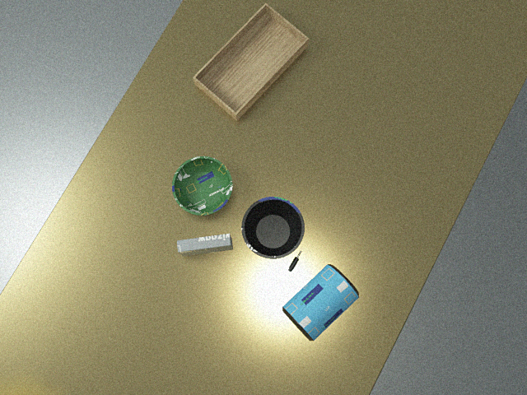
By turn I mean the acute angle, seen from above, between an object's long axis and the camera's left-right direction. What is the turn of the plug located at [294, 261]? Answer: 60°
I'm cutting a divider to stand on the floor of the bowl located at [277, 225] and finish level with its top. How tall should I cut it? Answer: 1.8 inches
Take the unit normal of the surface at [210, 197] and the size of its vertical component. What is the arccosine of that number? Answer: 0°
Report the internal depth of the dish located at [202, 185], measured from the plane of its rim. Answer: 1.2 inches
